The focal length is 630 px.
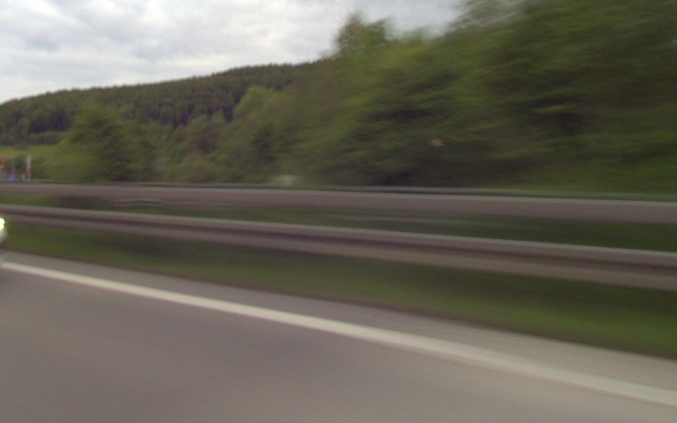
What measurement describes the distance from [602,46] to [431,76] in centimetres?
923

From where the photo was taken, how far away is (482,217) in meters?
9.29

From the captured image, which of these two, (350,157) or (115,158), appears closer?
(350,157)

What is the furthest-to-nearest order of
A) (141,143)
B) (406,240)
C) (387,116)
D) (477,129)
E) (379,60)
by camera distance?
(141,143), (379,60), (387,116), (477,129), (406,240)

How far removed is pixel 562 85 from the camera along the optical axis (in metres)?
37.4

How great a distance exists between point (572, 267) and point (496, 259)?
676 mm

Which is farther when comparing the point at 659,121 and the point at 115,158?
the point at 115,158

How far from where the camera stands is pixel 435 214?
32.0ft

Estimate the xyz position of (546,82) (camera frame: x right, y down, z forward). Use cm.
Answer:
(1205, -753, 3942)

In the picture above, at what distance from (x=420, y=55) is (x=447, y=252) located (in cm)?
3592

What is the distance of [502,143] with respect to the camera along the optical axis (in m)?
36.9

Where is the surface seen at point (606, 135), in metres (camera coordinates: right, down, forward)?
(13.70, -4.00, 35.60)

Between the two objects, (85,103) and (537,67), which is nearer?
(537,67)

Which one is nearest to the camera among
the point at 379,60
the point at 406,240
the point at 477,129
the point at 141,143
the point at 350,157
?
the point at 406,240

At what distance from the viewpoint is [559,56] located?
39.0m

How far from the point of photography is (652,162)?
33.6 meters

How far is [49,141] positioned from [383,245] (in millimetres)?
11154

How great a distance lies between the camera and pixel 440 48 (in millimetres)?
43124

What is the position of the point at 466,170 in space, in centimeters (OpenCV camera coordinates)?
(718, -234, 3786)

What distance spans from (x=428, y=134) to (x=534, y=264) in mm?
32221

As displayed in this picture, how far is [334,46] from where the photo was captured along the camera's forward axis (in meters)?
72.5

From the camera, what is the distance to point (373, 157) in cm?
3956

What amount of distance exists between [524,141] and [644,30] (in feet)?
25.8
